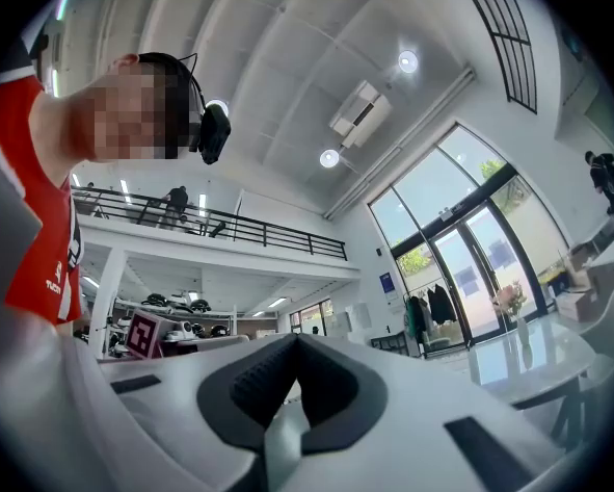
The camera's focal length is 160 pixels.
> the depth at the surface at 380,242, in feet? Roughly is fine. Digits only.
11
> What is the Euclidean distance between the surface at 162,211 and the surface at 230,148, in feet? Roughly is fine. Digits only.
8
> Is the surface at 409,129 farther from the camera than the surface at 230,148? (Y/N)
N
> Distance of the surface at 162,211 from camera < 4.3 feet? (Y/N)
N
